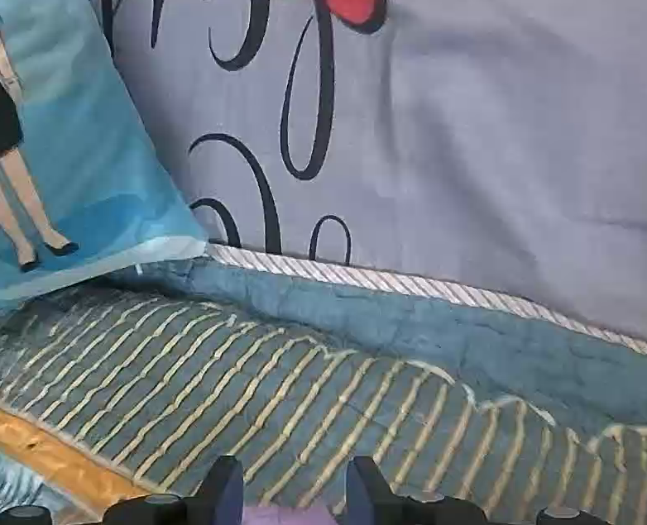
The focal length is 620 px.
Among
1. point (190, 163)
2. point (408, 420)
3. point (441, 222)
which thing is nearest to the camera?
point (408, 420)

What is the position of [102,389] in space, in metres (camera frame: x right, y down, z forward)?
(-0.124, 0.070, 0.322)

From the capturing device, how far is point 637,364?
318 mm

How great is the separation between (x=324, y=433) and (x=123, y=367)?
0.124 metres

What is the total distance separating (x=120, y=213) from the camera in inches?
14.02

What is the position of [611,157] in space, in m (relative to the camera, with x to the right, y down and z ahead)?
(0.153, -0.059, 0.301)

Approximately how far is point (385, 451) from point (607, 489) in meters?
0.119

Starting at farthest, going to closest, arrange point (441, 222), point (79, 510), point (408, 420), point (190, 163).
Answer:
1. point (190, 163)
2. point (441, 222)
3. point (408, 420)
4. point (79, 510)

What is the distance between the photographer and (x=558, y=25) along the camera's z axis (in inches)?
11.23

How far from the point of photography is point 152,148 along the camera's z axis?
379 mm

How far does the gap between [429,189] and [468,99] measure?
2.27 inches

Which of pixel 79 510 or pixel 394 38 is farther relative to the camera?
pixel 394 38

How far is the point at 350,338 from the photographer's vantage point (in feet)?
1.168

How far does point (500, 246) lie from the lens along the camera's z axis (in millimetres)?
342

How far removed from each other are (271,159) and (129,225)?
0.317 ft

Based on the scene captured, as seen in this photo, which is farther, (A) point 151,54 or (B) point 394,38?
(A) point 151,54

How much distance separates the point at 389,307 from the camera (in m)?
0.360

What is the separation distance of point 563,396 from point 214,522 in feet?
0.902

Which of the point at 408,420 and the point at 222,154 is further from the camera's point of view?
the point at 222,154

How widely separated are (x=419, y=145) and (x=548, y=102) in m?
0.077

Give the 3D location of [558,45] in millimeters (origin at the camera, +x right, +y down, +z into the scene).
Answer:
(122, -115, 290)

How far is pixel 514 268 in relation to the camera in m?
0.343

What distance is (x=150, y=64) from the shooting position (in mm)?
389
